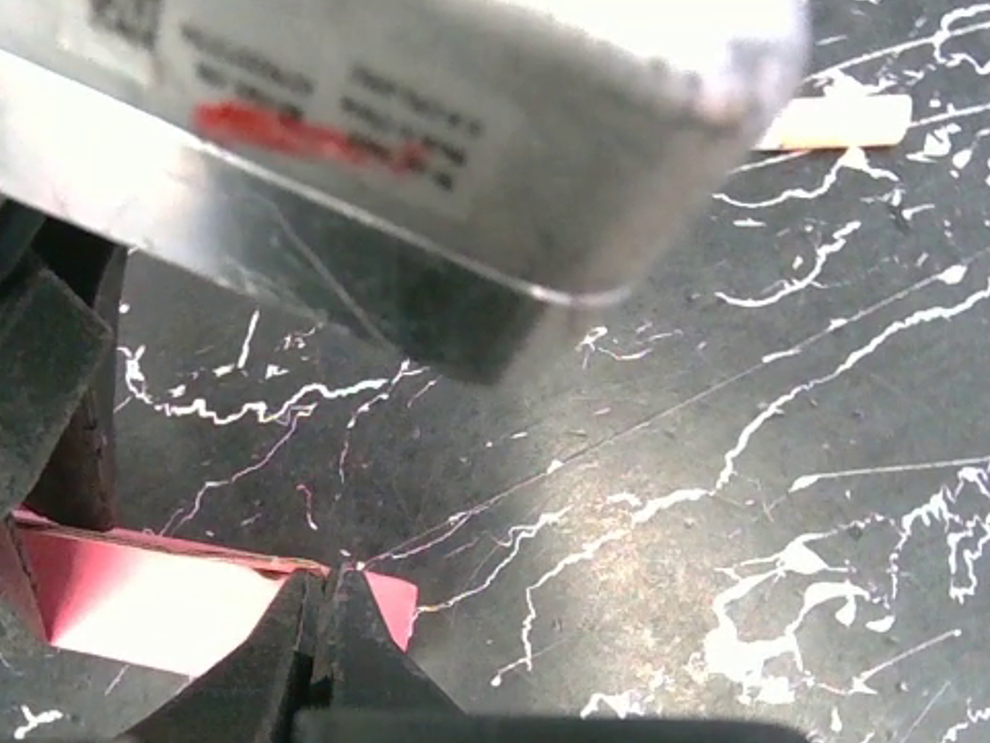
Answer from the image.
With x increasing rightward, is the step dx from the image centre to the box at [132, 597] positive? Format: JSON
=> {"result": "no"}
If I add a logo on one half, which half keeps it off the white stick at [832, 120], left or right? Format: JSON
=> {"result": "left"}
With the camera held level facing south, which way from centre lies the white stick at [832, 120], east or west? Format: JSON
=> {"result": "west"}
